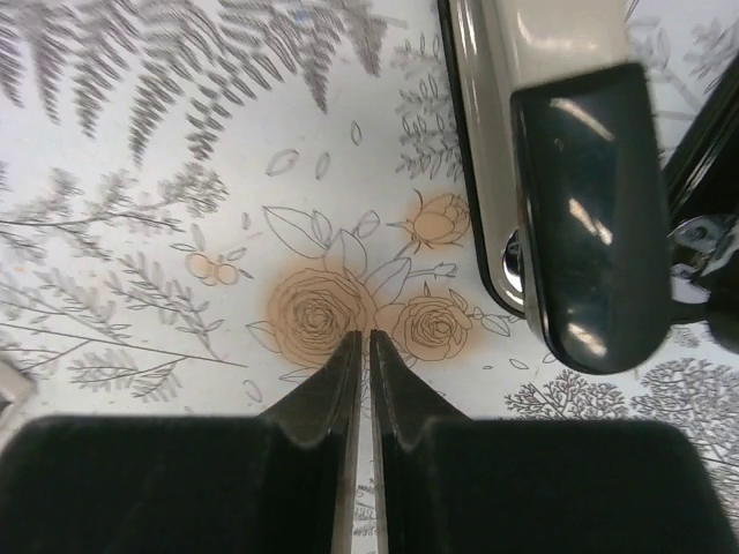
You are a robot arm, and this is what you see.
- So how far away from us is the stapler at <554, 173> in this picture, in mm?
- about 87 mm
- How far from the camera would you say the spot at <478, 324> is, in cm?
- about 16.3 cm
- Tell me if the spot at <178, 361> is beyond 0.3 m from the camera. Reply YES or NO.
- NO
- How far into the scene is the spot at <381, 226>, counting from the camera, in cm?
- about 15.4 cm
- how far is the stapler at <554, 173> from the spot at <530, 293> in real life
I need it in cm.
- about 2.6 cm
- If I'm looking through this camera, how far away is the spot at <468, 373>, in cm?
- about 17.0 cm
